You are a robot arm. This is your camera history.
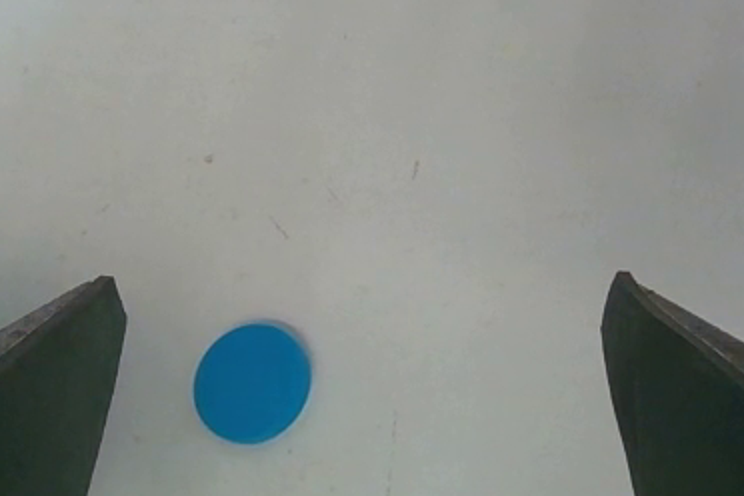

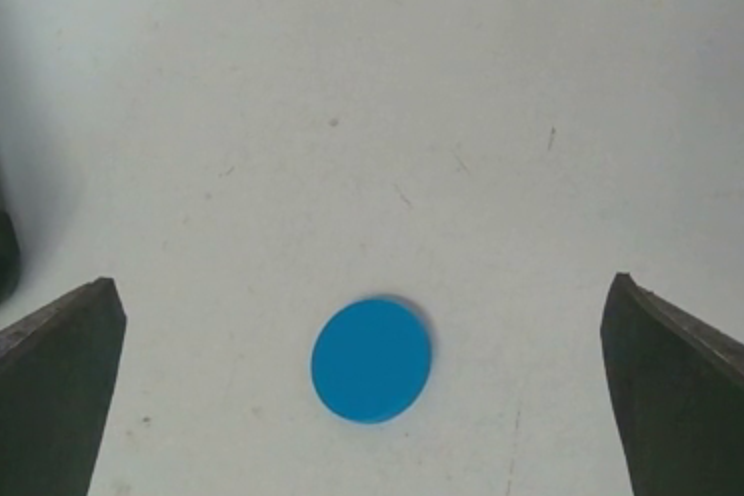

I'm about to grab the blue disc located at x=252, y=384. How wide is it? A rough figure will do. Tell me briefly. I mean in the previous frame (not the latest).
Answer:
The physical width of the blue disc located at x=252, y=384 comes out to 0.05 m.
